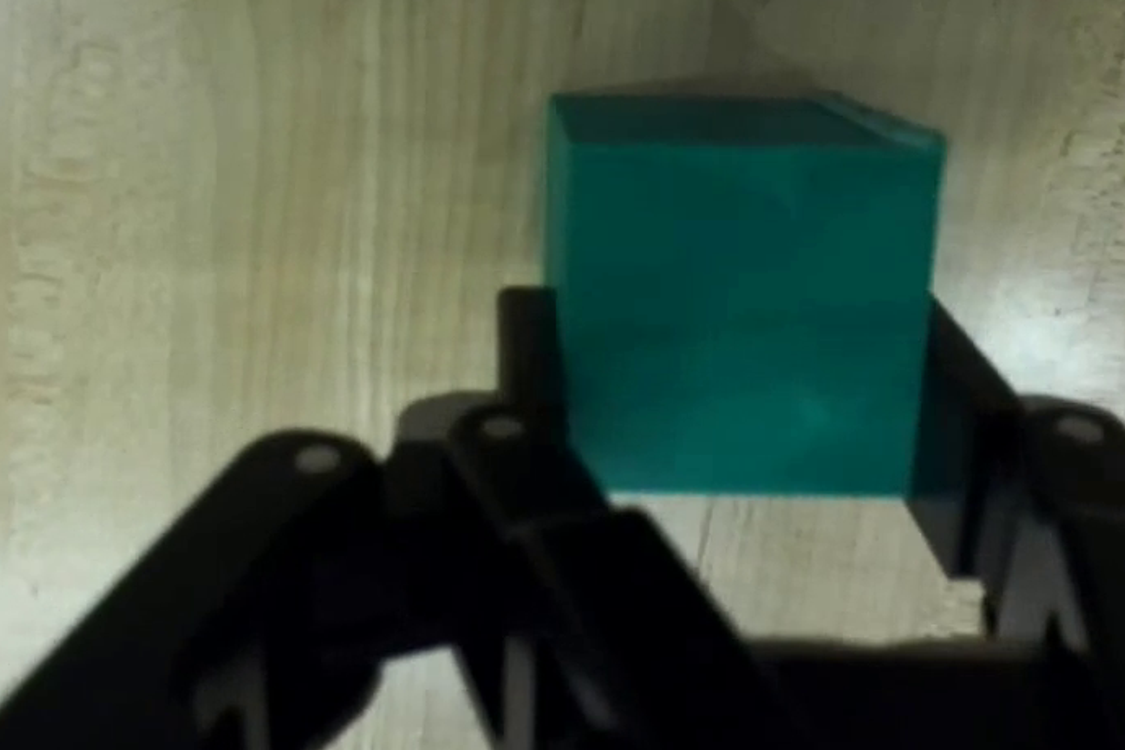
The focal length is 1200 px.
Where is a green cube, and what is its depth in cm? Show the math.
Position in the image: (741, 313)
Edge pixels: (553, 293), (931, 297)
Size in the image = sqrt((931 - 553)^2 + (297 - 293)^2) = 378 px
Real size: about 4.5 cm
Distance = focal length * real size / size in the image = 1200 * 4.5 / 378 = 14.3 cm
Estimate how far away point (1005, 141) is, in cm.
19.1
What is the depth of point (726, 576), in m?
0.209
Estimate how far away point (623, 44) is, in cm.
18.6
